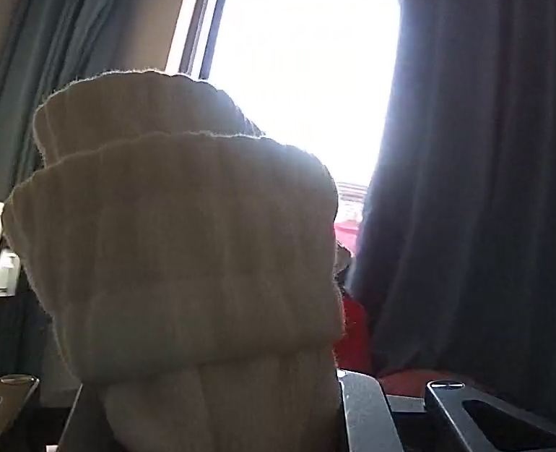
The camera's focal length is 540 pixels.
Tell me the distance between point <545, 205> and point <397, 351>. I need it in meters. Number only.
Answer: 0.67
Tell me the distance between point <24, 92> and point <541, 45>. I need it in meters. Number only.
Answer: 1.93
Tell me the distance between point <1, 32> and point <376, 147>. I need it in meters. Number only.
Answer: 1.58
